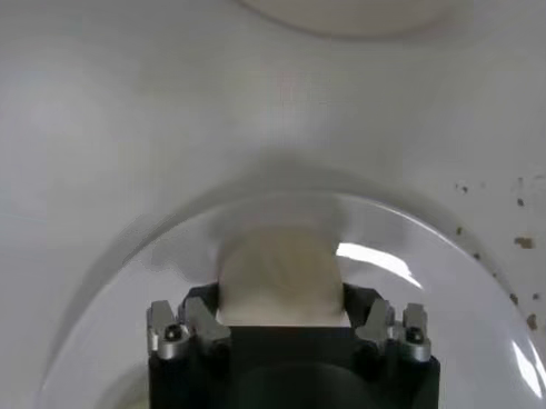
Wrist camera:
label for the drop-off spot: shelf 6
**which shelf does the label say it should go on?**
it should go on shelf 6.

**Work out how far the point @ (279, 276) is from the camera's viewpoint. [inches] A rough figure will do. Return JSON.**
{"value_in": 9}

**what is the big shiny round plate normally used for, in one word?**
serving

**Where along the depth axis is point (442, 38), counting from the camera (inches)? A rough figure will do. Return JSON.**
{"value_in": 11}

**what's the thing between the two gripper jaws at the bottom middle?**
it's a smooth, cream-coloured lump with a rounded top.

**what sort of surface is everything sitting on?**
a whitish surface with brown marks

